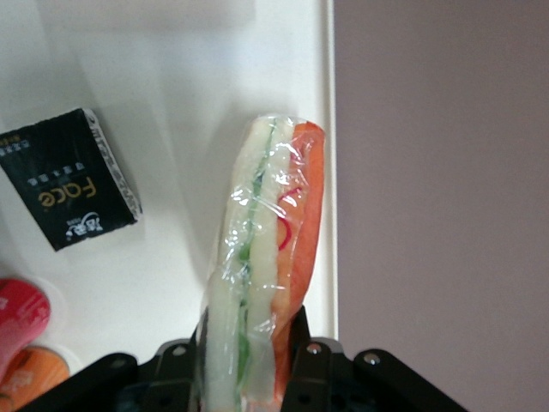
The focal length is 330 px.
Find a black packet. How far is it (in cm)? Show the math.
Position in the image: (57, 160)
Endpoints: (39, 122), (95, 236)
Size in pixels = √((95 - 39)² + (236 - 122)²) = 127 px
Real size ≈ 7.0 cm
Distance from the camera = focal length · real size / size in pixels = 330 · 7.0 / 127 = 18.2 cm
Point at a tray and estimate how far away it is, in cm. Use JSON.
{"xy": [174, 75], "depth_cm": 20.8}
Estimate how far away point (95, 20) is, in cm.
19.4
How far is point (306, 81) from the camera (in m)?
0.222
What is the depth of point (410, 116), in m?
0.242
